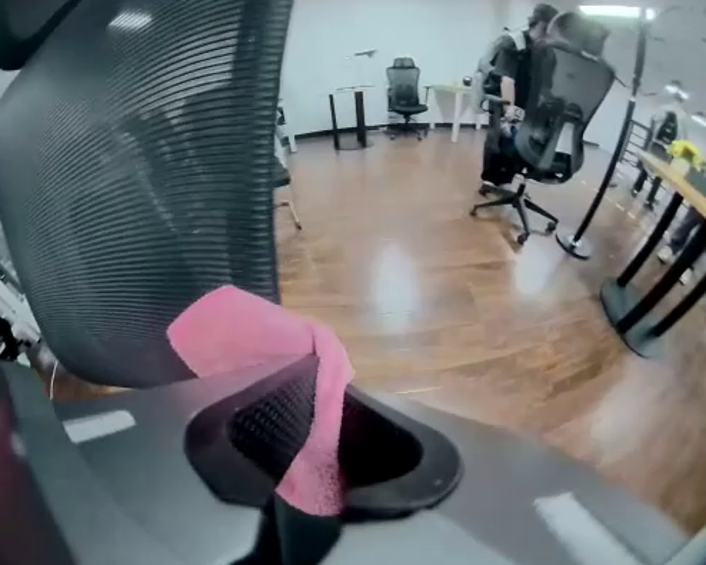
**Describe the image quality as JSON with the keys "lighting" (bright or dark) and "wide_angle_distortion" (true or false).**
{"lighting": "bright", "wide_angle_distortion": true}

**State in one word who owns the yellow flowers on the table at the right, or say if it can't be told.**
Unknown

**Give me the range from the camera to the pink cloth @ (265, 352).**
Its depth is about 0.11 m.

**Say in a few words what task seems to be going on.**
Possibly wiping an office chair with a cloth

